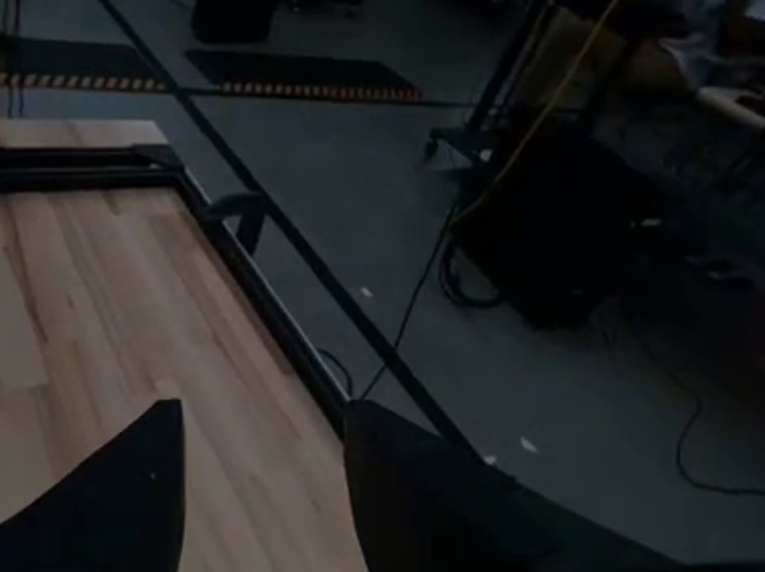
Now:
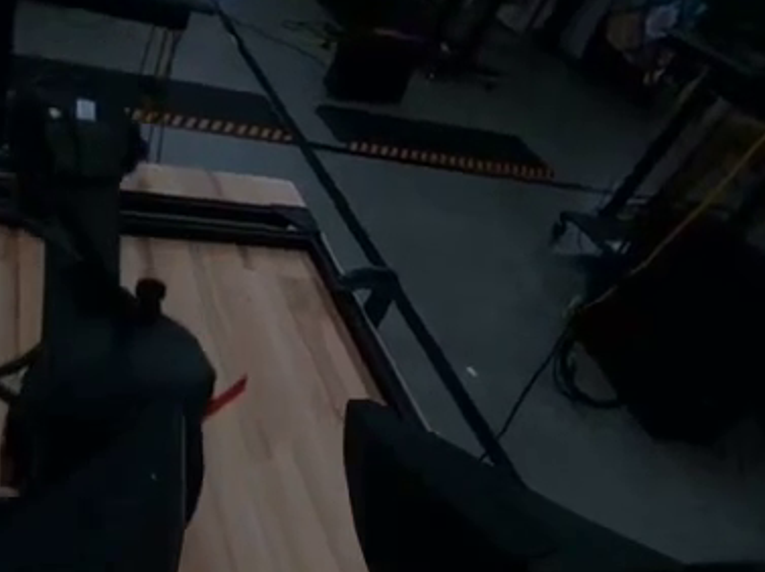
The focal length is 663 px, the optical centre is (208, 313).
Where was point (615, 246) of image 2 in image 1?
[483, 156]
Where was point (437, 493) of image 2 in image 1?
on the gripper
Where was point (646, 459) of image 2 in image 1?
[528, 348]
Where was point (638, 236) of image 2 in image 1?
[499, 144]
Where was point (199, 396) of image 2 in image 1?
moved
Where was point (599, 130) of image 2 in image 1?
[458, 48]
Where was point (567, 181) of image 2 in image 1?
[433, 100]
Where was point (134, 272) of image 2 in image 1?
out of view
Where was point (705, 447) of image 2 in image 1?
[576, 329]
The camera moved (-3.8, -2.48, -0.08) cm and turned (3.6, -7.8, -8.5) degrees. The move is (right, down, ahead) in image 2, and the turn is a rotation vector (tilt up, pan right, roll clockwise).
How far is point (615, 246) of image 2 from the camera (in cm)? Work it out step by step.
In image 1: (483, 156)
Lens distortion: small
Corrected for the turn = (483, 156) rotated by (-3.6, 7.8, 8.5) degrees = (611, 241)
Parallax in y = 241 − 246 = -5 px, too small to triangulate
Estimated depth ≈ 297.9 cm
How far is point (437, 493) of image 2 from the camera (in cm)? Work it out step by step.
In image 1: it moves with the camera, so can't triangulate
Estimated depth ≈ 7.2 cm
